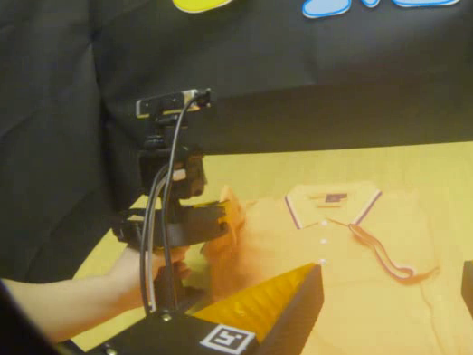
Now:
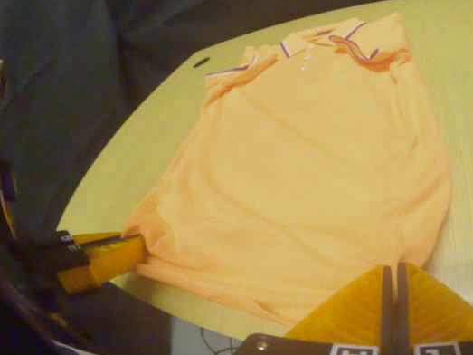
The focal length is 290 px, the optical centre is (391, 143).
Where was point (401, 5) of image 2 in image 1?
[415, 159]
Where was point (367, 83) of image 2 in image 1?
[397, 299]
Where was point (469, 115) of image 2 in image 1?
out of view
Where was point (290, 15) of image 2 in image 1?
[291, 143]
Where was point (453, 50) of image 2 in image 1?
out of view
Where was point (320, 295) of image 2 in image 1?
out of view
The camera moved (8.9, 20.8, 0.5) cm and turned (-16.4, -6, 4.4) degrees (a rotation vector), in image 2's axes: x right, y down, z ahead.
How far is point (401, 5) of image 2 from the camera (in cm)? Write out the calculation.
Match in image 1: (415, 159)
Lens distortion: too large to triangulate
Estimated depth ≈ 58.8 cm
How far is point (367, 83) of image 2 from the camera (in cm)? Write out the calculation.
Match in image 1: (397, 299)
Lens distortion: too large to triangulate
Estimated depth ≈ 35.0 cm
